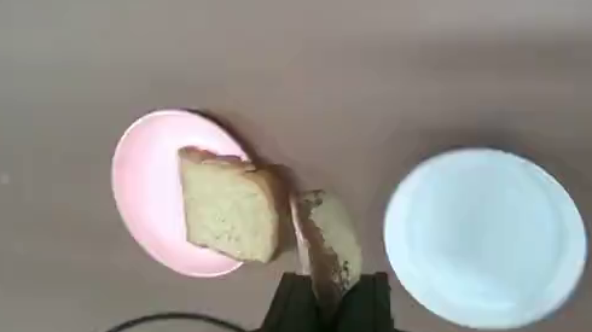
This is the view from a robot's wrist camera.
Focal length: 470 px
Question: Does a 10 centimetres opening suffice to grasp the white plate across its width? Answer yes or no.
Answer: No.

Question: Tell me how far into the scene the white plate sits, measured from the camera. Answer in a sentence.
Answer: From the look of it, the white plate is 45.3 centimetres from the camera.

